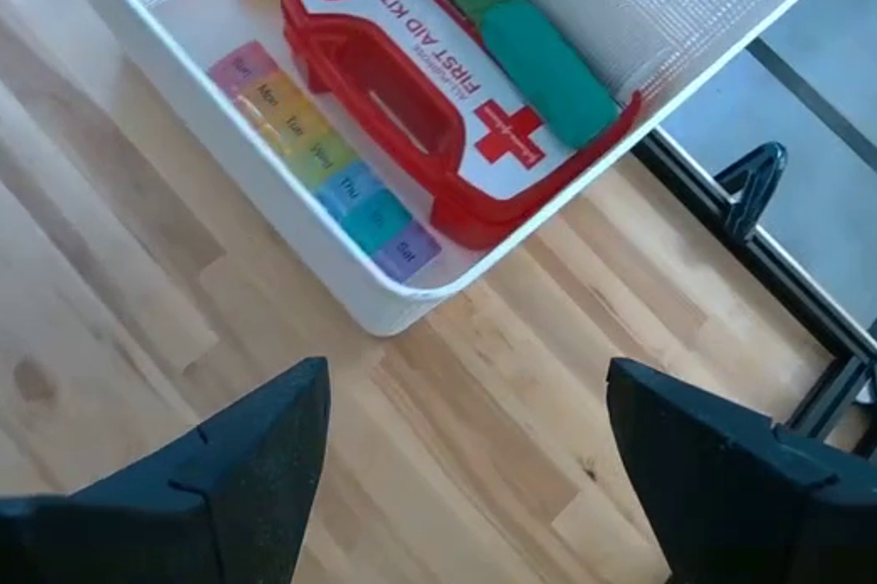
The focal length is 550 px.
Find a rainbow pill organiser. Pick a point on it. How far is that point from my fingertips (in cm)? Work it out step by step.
Where the fingertips would meet: at (480, 374), depth: about 10.9 cm
Rainbow pill organiser: at (335, 175), depth: about 41.5 cm
Ahead = object depth - fingertip depth = 41.5 - 10.9 = 30.6 cm
Right of the fingertips: about -8.0 cm
Down from the fingertips: about -9.9 cm
Total distance = sqrt(ahead^2 + right^2 + down^2) = sqrt(30.6^2 + (-8.0)^2 + (-9.9)^2) = 33.1 cm
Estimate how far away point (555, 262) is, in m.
0.45
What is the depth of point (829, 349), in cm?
46.2
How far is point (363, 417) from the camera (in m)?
0.39
